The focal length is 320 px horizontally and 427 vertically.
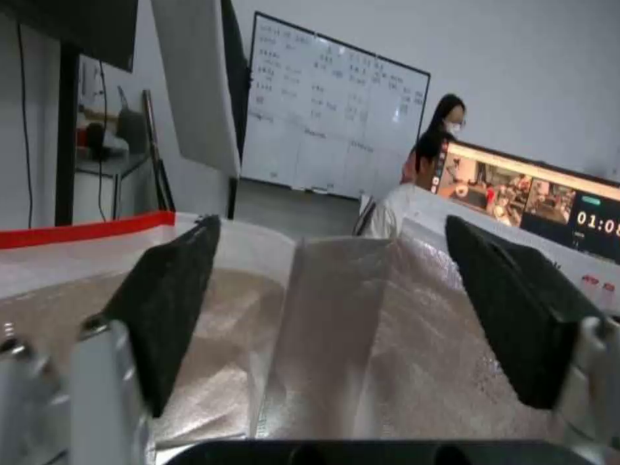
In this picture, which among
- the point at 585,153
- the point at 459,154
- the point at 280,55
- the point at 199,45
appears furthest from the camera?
the point at 585,153

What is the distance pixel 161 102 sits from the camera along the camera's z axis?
8.132 feet

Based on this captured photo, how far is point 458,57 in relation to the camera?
295.9 centimetres

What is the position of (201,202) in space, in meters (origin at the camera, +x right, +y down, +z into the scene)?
(-0.933, -0.193, 2.721)

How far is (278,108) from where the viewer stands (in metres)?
2.565

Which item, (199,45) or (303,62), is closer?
(199,45)

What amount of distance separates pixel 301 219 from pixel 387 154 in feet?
3.021

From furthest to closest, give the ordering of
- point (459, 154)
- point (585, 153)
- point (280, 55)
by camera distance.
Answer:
point (585, 153) → point (280, 55) → point (459, 154)

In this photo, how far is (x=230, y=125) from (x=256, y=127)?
1110mm

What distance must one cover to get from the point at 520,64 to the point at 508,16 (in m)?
0.375

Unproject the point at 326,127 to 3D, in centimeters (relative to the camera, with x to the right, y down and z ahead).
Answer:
(14.3, -67.8, 271.2)

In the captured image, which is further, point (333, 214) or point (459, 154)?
point (333, 214)

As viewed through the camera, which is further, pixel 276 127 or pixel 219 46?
pixel 276 127

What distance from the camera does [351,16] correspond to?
2.672 metres

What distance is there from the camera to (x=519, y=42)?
3080 mm

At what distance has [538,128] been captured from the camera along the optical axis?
3.305 m

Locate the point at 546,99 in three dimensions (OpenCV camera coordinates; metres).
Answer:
(2.489, -1.050, 3.270)

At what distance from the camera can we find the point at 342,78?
2657 mm

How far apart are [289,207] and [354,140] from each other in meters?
0.744

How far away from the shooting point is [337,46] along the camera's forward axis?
2588 mm

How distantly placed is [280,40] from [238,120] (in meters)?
1.121

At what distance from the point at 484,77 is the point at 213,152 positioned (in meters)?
2.755

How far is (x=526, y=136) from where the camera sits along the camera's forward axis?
329.0 centimetres
